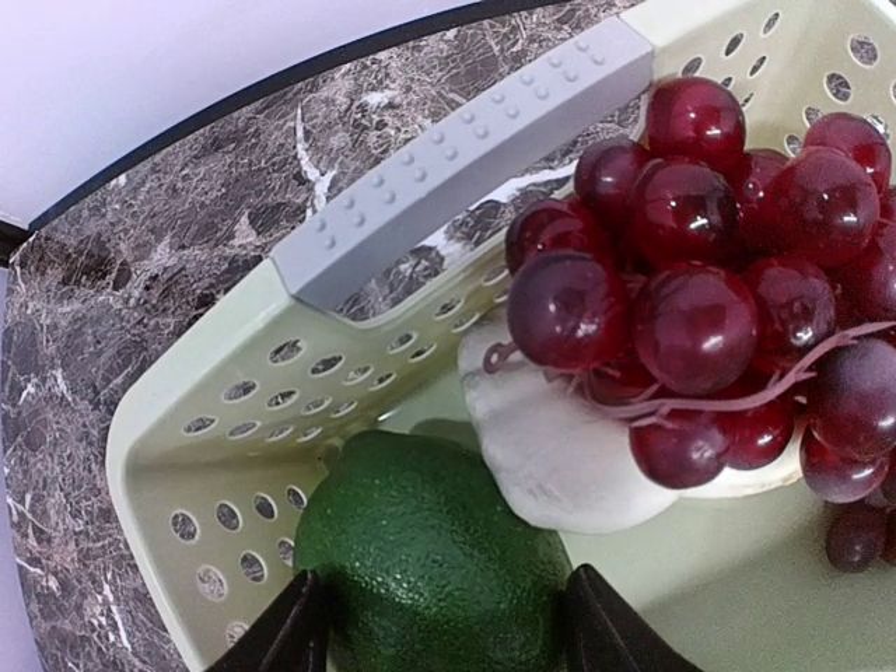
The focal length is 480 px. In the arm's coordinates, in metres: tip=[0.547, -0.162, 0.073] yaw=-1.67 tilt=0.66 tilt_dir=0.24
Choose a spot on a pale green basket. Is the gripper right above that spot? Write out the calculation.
Pale green basket: at (228, 430)
Going straight down, the gripper lands at: (447, 592)
Error right in the image ≈ -0.053 m
Error up in the image ≈ 0.035 m
Image right, in the arm's axes = (cos(yaw), sin(yaw)) = (cos(-1.67), sin(-1.67)) = (-0.099, -0.995)
Image up, in the arm's axes = (-sin(yaw), cos(yaw)) = (0.995, -0.099)
Move = error right × image right + error up × image up = -0.053 × (-0.099, -0.995) + 0.035 × (0.995, -0.099) = (0.040, 0.049) m
Goal = tip + move = (0.547, -0.162) + (0.040, 0.049) = (0.587, -0.113) m
Distance to move = √(0.040² + 0.049²) = 0.063 m
Lined up (within 0.02 m)? 0.063 ≥ 0.02, so no
